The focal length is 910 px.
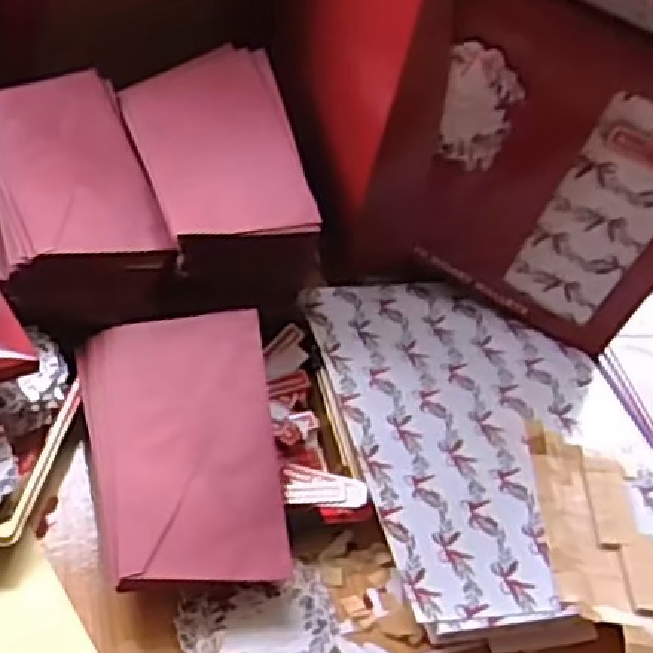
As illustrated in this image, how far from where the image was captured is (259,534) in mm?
476

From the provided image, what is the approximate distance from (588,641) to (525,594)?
45 millimetres

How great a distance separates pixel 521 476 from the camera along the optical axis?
54.4 cm

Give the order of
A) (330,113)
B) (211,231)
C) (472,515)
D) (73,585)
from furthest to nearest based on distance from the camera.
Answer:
(330,113) → (211,231) → (472,515) → (73,585)

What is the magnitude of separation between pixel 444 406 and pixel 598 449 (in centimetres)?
9.5

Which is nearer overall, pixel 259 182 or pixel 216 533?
pixel 216 533

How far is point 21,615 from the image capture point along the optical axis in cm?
44.6

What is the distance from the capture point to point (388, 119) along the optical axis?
23.50 inches

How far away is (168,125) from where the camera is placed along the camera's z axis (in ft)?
2.12

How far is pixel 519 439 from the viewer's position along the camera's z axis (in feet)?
1.85

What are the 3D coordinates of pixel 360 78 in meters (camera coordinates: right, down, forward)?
(0.018, -0.154, 0.622)

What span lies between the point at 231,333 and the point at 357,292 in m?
0.12

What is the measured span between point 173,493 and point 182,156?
248 mm

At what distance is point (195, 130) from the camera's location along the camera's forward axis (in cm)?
64.0

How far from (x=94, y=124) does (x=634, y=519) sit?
427 millimetres

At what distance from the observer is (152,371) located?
52.4 centimetres

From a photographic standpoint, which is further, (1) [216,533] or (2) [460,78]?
(2) [460,78]

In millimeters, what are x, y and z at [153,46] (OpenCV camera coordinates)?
(-137, -214, 735)

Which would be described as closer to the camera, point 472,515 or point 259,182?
point 472,515

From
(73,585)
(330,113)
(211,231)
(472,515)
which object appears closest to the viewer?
(73,585)

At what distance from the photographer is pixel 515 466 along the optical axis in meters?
0.55

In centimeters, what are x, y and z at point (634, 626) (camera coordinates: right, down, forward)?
(15.6, 15.5, 48.3)

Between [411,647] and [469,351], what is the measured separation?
215mm
